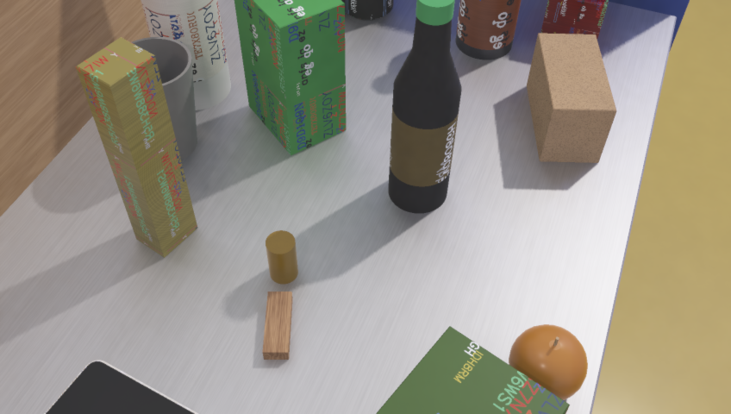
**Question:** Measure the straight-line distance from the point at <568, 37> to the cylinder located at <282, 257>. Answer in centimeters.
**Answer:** ~39.9 cm

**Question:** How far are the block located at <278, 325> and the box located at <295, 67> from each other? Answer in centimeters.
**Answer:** ~24.4 cm

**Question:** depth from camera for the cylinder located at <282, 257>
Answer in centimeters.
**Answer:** The camera is 66.9 cm from the cylinder located at <282, 257>.

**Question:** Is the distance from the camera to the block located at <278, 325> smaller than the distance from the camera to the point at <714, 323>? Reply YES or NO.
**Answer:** YES

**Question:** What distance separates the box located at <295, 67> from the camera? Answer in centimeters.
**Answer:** Roughly 72.5 cm.

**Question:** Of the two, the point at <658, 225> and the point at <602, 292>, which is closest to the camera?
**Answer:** Pretty sure it's the point at <602, 292>.

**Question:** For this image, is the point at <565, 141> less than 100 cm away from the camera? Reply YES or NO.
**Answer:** YES

